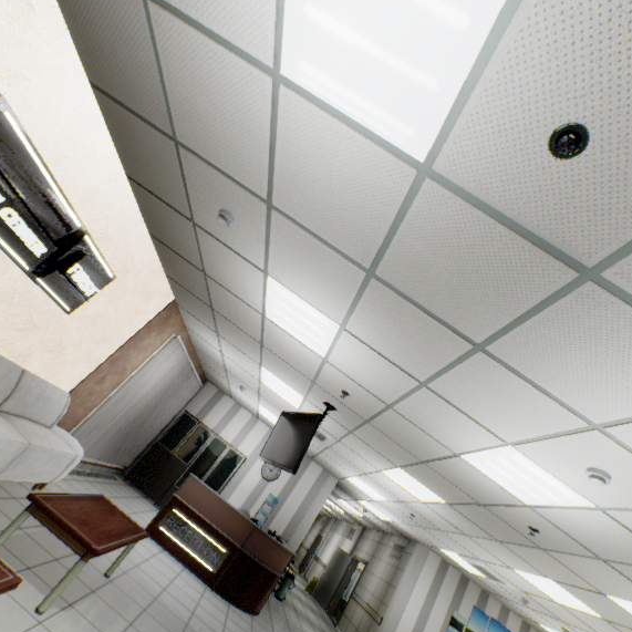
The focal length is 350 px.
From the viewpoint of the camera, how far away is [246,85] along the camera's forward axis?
2.24 m

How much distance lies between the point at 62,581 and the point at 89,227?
343 centimetres

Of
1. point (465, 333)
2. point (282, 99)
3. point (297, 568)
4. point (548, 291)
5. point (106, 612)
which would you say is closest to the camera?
point (548, 291)

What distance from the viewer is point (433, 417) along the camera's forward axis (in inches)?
154

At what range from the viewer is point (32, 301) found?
4111 mm

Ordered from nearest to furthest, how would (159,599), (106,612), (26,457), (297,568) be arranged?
(106,612) < (26,457) < (159,599) < (297,568)

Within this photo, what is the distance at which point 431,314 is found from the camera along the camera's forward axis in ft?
8.93

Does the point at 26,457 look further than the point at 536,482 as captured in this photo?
Yes

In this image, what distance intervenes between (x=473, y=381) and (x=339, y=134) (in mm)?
2214

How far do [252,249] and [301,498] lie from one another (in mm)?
8711

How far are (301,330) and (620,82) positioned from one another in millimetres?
3472

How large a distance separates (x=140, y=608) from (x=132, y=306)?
394cm

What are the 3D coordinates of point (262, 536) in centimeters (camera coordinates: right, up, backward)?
(-99, -419, -664)

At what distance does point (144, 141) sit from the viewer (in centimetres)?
338

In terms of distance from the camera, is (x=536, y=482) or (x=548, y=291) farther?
(x=536, y=482)

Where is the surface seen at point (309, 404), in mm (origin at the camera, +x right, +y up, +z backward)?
(-106, -1631, -6430)

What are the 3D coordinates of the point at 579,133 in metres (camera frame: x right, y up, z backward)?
(1.05, 0.72, -1.39)

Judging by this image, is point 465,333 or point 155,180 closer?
point 465,333

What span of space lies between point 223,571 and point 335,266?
20.5ft

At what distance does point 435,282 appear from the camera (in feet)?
7.99

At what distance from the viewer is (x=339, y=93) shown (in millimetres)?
1903

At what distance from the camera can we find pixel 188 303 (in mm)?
6314

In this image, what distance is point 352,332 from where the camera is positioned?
11.9ft
